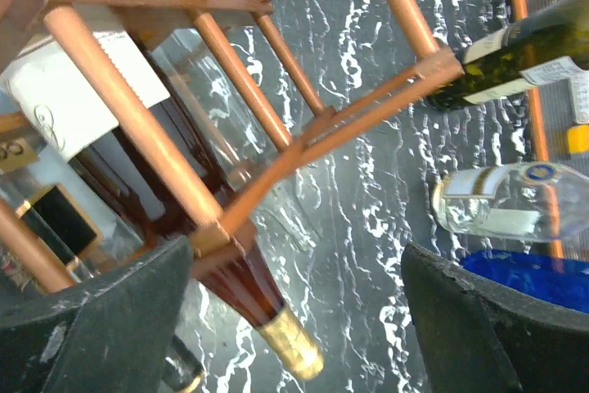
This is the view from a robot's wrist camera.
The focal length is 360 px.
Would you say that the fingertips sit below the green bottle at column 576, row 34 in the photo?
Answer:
yes
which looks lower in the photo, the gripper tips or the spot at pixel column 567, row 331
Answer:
the spot at pixel column 567, row 331
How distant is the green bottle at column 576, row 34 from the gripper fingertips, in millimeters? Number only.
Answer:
348
